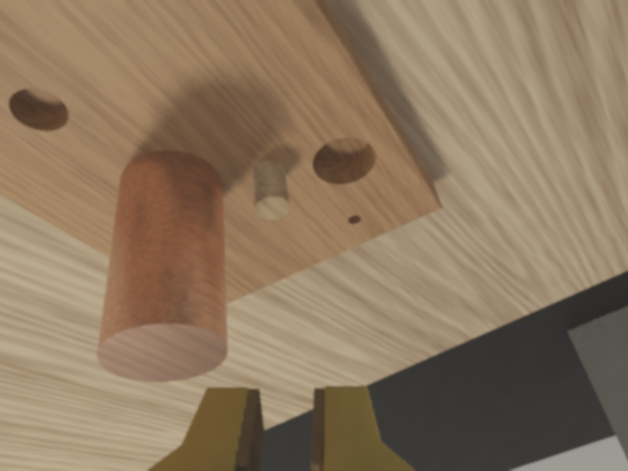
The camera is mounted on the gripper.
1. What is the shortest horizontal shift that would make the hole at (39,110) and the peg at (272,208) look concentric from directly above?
68 millimeters
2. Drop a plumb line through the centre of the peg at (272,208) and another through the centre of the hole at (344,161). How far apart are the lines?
26 millimeters
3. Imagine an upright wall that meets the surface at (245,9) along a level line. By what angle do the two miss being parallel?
90°
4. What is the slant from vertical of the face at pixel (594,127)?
90°
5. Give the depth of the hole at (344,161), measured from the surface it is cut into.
12 millimeters
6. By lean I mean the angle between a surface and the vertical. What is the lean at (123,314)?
0°
